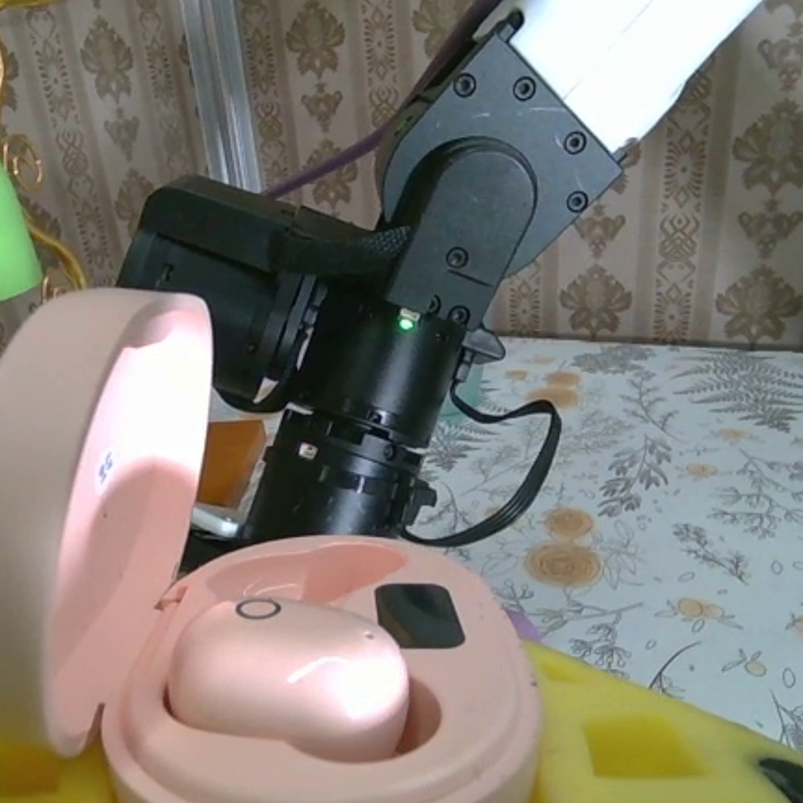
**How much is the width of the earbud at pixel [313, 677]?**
The earbud at pixel [313, 677]: about 1.2 centimetres.

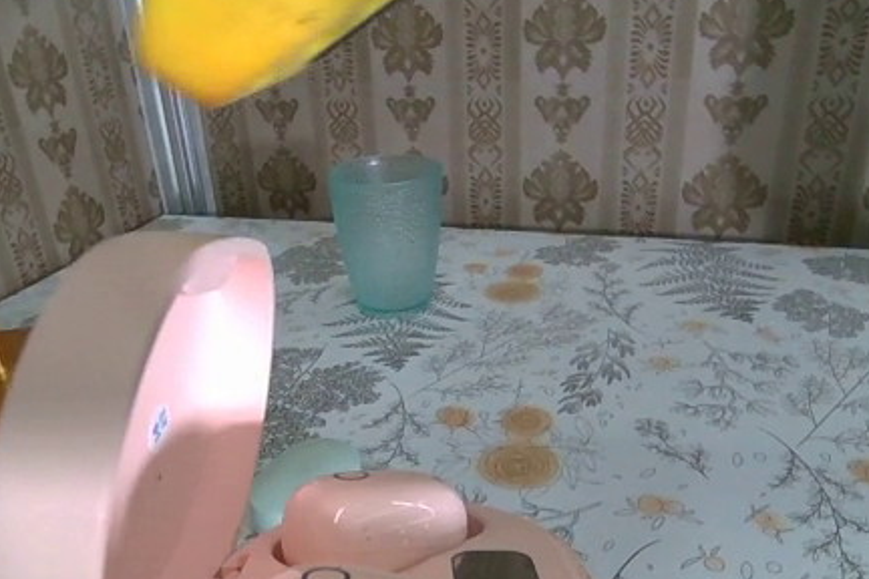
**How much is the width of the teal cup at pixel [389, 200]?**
The teal cup at pixel [389, 200]: about 6.8 centimetres.

